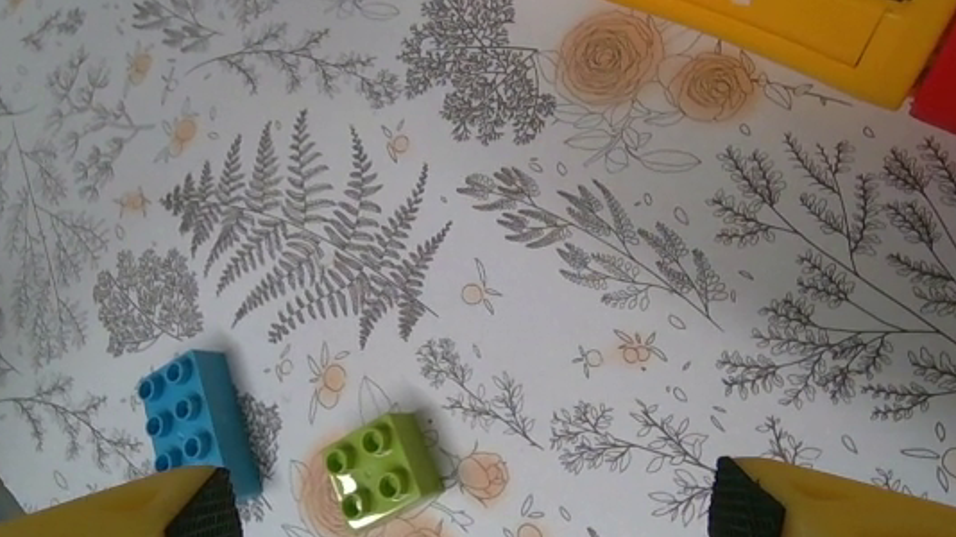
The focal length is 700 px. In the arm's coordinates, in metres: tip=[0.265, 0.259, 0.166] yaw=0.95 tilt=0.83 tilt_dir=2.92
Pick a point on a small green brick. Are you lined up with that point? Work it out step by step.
Small green brick: pixel (382, 471)
Spot straight below the gripper: (654, 466)
Error right in the picture ≈ -0.091 m
Error up in the picture ≈ 0.000 m
Picture right, in the arm's axes = (cos(yaw), sin(yaw)) = (cos(0.95), sin(0.95)) = (0.582, 0.813)
Picture up, in the arm's axes = (-sin(yaw), cos(yaw)) = (-0.813, 0.582)
Move = error right × picture right + error up × picture up = -0.091 × (0.582, 0.813) + 0.000 × (-0.813, 0.582) = (-0.053, -0.074) m
New position = tip + move = (0.265, 0.259) + (-0.053, -0.074) = (0.212, 0.185) m
Length of the move = √((-0.053)² + (-0.074)²) = 0.091 m
Lined up (within 0.02 m)? 0.091 ≥ 0.02, so no
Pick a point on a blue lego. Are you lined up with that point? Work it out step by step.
Blue lego: pixel (196, 426)
Spot straight below the gripper: (654, 466)
Error right in the picture ≈ -0.176 m
Error up in the picture ≈ 0.016 m
Picture right, in the arm's axes = (cos(yaw), sin(yaw)) = (cos(0.95), sin(0.95)) = (0.582, 0.813)
Picture up, in the arm's axes = (-sin(yaw), cos(yaw)) = (-0.813, 0.582)
Move = error right × picture right + error up × picture up = -0.176 × (0.582, 0.813) + 0.016 × (-0.813, 0.582) = (-0.115, -0.134) m
New position = tip + move = (0.265, 0.259) + (-0.115, -0.134) = (0.150, 0.125) m
Length of the move = √((-0.115)² + (-0.134)²) = 0.177 m
Lined up (within 0.02 m)? 0.177 ≥ 0.02, so no
